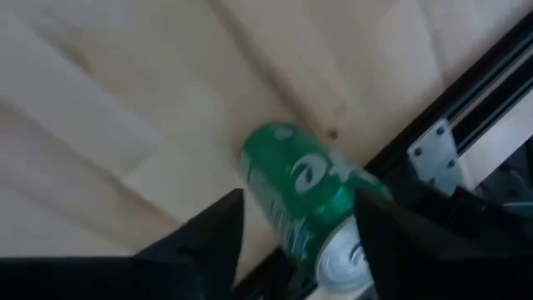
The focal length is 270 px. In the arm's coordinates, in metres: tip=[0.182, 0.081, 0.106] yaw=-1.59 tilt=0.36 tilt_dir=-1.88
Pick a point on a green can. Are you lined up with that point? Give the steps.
Green can: pixel (312, 204)
Going straight down, the gripper lands at: (229, 111)
Gap right in the image ≈ 0.019 m
Gap up in the image ≈ -0.021 m
Image right, in the arm's axes = (cos(yaw), sin(yaw)) = (cos(-1.59), sin(-1.59)) = (-0.019, -1.000)
Image up, in the arm's axes = (-sin(yaw), cos(yaw)) = (1.000, -0.019)
Move = gap right × image right + gap up × image up = 0.019 × (-0.019, -1.000) + (-0.021) × (1.000, -0.019) = (-0.021, -0.019) m
New position = tip + move = (0.182, 0.081) + (-0.021, -0.019) = (0.161, 0.062) m
Distance to move = √((-0.021)² + (-0.019)²) = 0.028 m
Lined up (within 0.02 m)? 0.028 ≥ 0.02, so no
